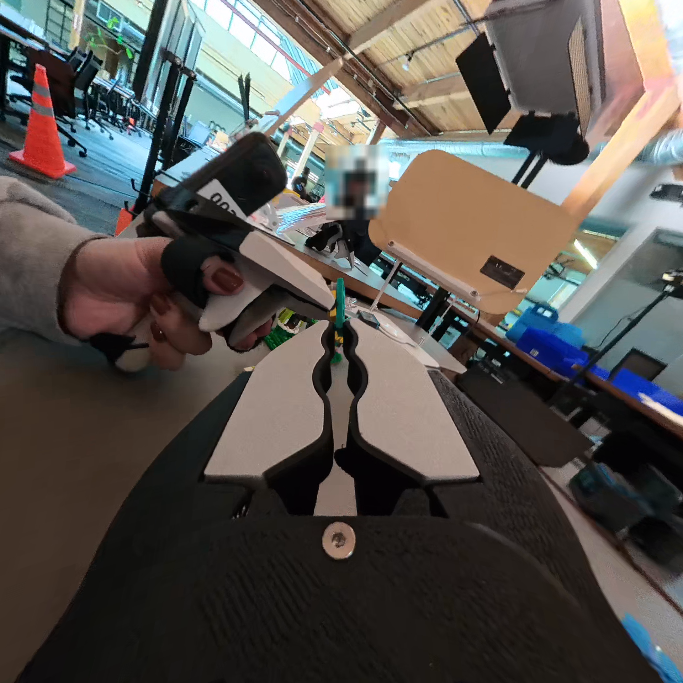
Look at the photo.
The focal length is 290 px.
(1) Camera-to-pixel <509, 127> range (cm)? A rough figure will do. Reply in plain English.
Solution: Estimated at 432 cm.
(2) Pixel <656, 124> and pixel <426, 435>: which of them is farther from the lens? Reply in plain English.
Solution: My answer is pixel <656, 124>.
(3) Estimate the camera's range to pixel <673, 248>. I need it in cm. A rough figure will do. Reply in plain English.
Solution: The camera is 303 cm from pixel <673, 248>.
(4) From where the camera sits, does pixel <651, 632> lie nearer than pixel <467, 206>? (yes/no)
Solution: yes
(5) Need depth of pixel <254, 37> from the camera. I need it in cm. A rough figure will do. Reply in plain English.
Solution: Around 493 cm.
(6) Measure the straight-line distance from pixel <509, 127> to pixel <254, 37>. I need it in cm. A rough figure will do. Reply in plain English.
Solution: About 455 cm.
